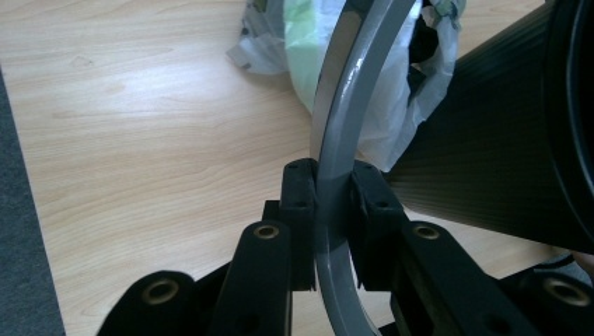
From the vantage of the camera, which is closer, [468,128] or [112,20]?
[468,128]

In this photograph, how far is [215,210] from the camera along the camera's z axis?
379mm

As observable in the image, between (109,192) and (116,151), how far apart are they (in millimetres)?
48

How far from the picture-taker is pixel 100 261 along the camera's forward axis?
0.346 m

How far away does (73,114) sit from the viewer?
34.6 centimetres

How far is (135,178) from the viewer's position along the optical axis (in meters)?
0.358

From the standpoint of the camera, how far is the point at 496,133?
225 millimetres

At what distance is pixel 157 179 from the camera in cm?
36.4

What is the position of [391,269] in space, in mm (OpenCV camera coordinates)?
(25, 27, 80)

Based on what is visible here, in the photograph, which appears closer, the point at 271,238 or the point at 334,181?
the point at 271,238

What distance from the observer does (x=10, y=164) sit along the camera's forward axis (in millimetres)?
856

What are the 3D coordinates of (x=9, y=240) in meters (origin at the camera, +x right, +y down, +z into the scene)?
(-0.810, 0.199, 0.848)

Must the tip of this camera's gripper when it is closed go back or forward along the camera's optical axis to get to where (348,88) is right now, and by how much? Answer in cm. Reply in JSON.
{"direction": "back", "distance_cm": 2.9}

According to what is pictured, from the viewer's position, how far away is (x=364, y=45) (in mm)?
81

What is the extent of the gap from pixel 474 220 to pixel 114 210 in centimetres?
38.9

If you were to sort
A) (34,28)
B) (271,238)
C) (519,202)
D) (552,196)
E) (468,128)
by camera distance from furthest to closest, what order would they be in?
(34,28) > (468,128) > (519,202) > (552,196) > (271,238)

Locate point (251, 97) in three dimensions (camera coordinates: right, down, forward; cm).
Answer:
(-6.0, -9.4, 39.6)

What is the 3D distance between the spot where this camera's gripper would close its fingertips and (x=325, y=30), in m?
0.170

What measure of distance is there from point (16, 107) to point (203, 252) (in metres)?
0.262

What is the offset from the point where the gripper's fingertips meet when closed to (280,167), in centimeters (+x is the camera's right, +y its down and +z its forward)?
(-3.2, -1.0, 28.8)

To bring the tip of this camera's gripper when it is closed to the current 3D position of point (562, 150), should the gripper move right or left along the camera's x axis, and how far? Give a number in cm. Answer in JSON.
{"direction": "right", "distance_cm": 14.4}

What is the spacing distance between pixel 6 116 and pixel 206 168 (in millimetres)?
870

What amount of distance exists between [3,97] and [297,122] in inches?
37.61

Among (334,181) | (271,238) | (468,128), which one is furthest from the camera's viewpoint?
(468,128)

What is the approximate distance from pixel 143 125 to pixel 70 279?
191 mm

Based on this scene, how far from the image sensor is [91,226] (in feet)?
1.133

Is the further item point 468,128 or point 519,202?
point 468,128
